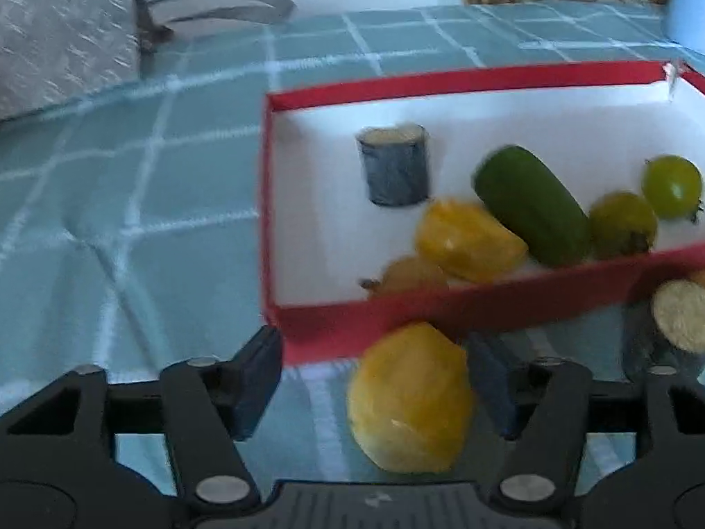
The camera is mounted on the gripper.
(1) If the robot grabbed at the view's centre and missed the red tray seen at column 556, row 306, on which side of the red tray seen at column 556, row 306 did that attempt land, left or right?
Solution: Left
(2) Were the grey bag seen at column 28, row 46 exchanged with an item placed at the very middle of the picture, in which direction, right or left, would the grey bag seen at column 28, row 46 be carried?
Solution: Right
